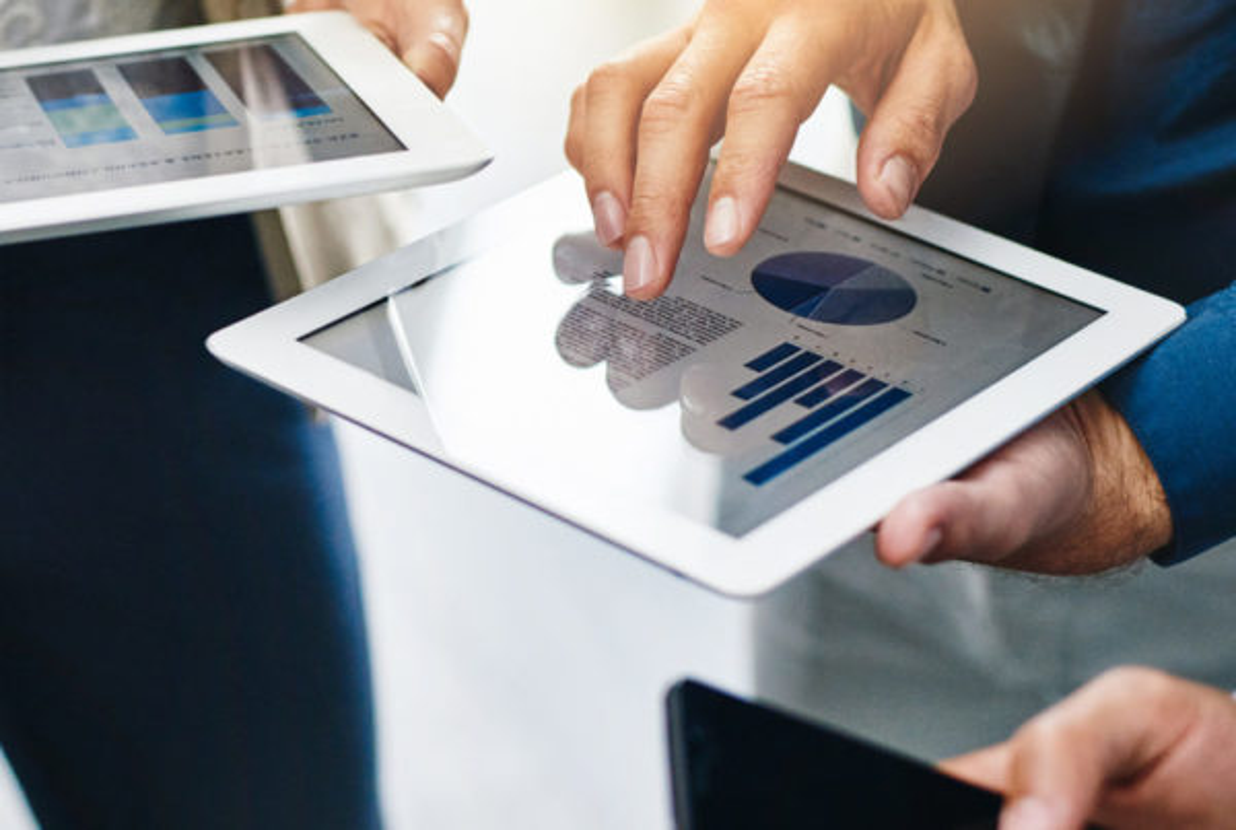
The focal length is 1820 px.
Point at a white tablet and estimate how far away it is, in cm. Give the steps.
Position in the image: (705, 365)
Edge pixels: (235, 365), (1183, 316)
Span in pixels = sqrt((1183 - 235)^2 + (365 - 316)^2) = 949 px
Real span ≈ 28.5 cm
Distance from the camera = focal length * real span / span in pixels = 1820 * 28.5 / 949 = 54.7 cm
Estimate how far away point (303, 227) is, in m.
0.646
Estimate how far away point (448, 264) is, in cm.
59.5
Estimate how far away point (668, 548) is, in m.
0.490
